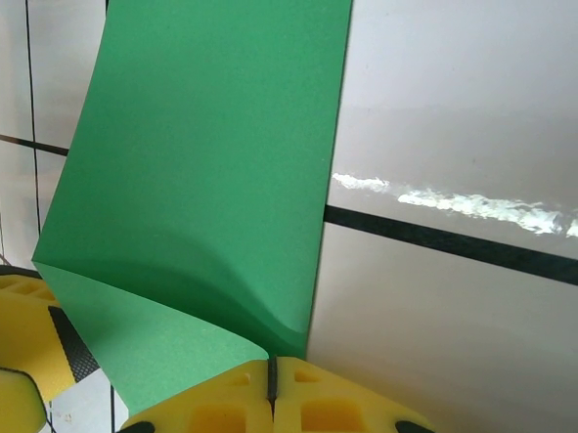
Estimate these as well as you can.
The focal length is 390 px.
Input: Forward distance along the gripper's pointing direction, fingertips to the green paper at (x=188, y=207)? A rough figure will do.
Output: 0.04 m along the approach axis.
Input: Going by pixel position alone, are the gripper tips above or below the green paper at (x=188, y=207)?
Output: The gripper tips appear below the green paper at (x=188, y=207) in the image.
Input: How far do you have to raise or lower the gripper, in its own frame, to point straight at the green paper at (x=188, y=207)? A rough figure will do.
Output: It's 0.03 m up.
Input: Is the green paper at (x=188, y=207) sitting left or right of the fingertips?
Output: Left.
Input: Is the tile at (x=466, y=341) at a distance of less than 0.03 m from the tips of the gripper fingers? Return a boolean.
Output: False
